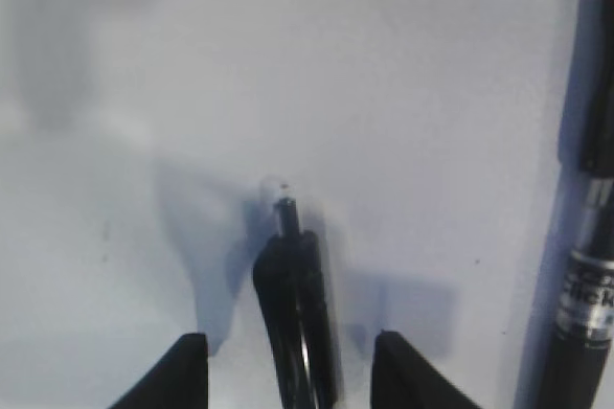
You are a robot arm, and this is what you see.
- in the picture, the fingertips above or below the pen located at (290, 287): below
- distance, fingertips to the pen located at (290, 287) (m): 0.021
